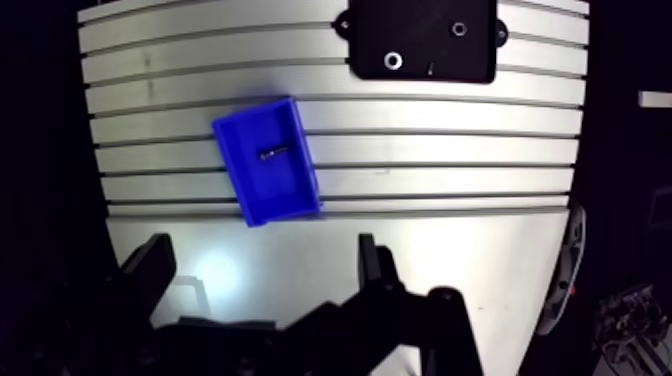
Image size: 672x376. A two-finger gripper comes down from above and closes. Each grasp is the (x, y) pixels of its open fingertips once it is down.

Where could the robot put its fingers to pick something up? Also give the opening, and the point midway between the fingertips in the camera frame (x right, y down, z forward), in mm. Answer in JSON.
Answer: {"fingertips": [[227, 189], [259, 177]], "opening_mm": 50, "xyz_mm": [-122, -21, 521]}

